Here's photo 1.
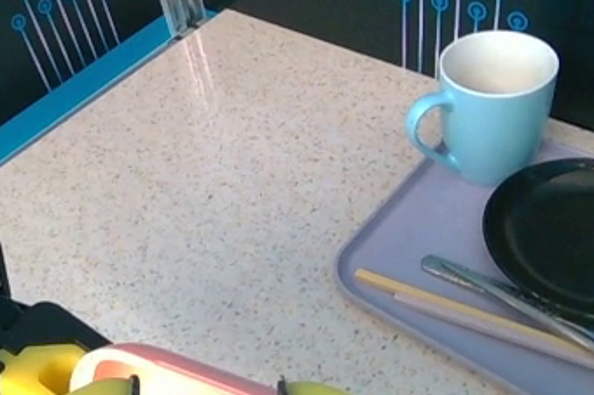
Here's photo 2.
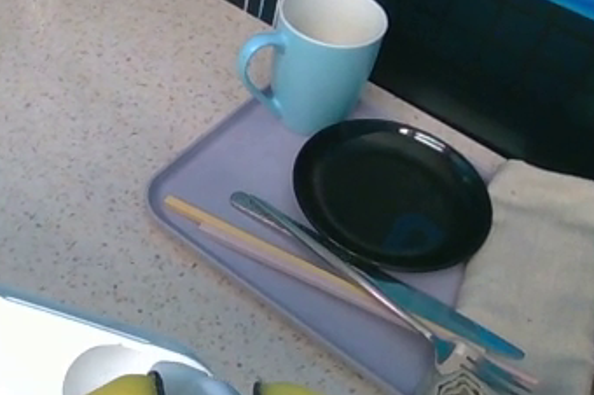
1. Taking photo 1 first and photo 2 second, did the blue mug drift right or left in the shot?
left
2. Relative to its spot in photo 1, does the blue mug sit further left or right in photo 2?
left
